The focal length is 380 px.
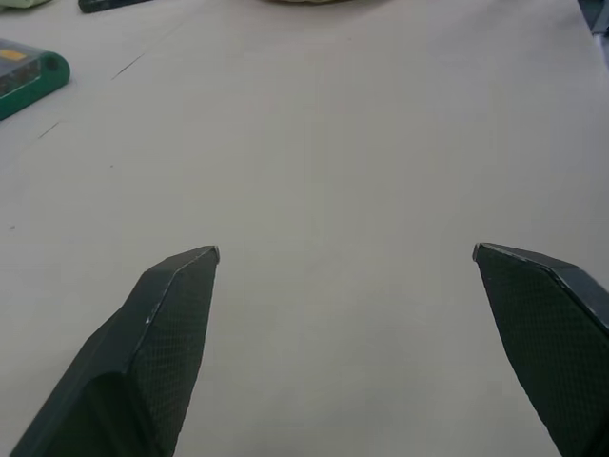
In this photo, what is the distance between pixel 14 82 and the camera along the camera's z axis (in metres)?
0.311

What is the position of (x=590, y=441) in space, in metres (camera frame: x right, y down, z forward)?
(0.048, 0.035, 0.062)

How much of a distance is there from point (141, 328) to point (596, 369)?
0.074 m

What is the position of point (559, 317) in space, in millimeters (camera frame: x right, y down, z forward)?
(47, 16, 68)

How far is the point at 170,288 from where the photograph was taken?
69mm

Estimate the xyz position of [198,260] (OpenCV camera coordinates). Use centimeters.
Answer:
(-2.4, 0.7, 8.6)

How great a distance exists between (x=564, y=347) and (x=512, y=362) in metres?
0.021

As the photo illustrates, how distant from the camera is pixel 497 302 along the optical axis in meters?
0.091

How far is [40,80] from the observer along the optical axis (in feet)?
1.056

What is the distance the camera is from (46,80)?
1.065 feet

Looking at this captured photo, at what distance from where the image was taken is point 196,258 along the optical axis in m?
0.084

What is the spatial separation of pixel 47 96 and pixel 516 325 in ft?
1.293

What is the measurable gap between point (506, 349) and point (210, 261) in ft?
0.244

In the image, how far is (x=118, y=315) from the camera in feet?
0.208

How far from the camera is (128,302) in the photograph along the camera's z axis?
0.066 meters

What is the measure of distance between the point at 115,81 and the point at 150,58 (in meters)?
0.047

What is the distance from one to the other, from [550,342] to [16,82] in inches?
15.76

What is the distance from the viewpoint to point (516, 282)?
82mm
